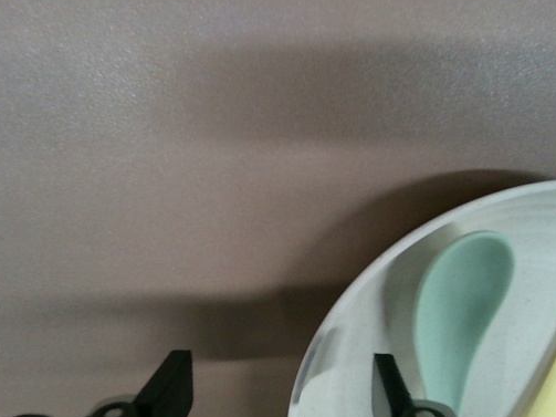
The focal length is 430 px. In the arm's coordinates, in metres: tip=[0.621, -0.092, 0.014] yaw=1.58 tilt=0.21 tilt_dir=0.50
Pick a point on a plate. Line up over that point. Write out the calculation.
Plate: at (348, 407)
Going straight down, the gripper lands at: (279, 358)
Offset right in the picture ≈ 0.029 m
Offset up in the picture ≈ -0.024 m
Picture right, in the arm's axes = (cos(yaw), sin(yaw)) = (cos(1.58), sin(1.58)) = (-0.009, 1.000)
Picture up, in the arm's axes = (-sin(yaw), cos(yaw)) = (-1.000, -0.009)
Move = offset right × picture right + offset up × picture up = 0.029 × (-0.009, 1.000) + (-0.024) × (-1.000, -0.009) = (0.024, 0.029) m
New position = tip + move = (0.621, -0.092) + (0.024, 0.029) = (0.645, -0.063) m
Distance to move = √(0.024² + 0.029²) = 0.038 m
Lined up already (within 0.02 m)? 0.038 ≥ 0.02, so no
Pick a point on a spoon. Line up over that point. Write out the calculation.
Spoon: at (460, 303)
Going straight down, the gripper lands at: (279, 358)
Offset right in the picture ≈ 0.072 m
Offset up in the picture ≈ 0.026 m
Picture right, in the arm's axes = (cos(yaw), sin(yaw)) = (cos(1.58), sin(1.58)) = (-0.009, 1.000)
Picture up, in the arm's axes = (-sin(yaw), cos(yaw)) = (-1.000, -0.009)
Move = offset right × picture right + offset up × picture up = 0.072 × (-0.009, 1.000) + 0.026 × (-1.000, -0.009) = (-0.027, 0.072) m
New position = tip + move = (0.621, -0.092) + (-0.027, 0.072) = (0.594, -0.020) m
Distance to move = √((-0.027)² + 0.072²) = 0.077 m
Lined up already (within 0.02 m)? 0.077 ≥ 0.02, so no
